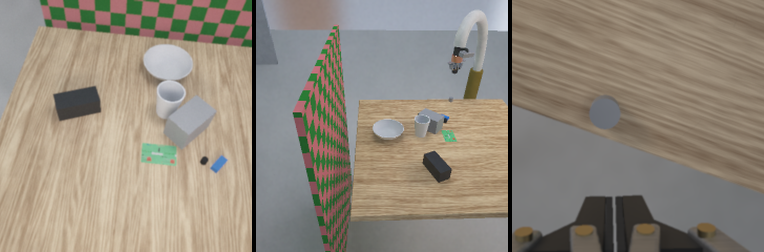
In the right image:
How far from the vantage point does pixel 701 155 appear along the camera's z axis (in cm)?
29.4

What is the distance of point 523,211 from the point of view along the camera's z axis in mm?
1028

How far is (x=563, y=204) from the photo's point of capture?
1.033 metres

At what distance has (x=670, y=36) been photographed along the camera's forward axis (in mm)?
271

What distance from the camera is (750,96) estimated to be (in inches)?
11.29

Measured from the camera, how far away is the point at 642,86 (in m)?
0.278

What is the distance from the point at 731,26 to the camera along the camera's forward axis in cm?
27.3
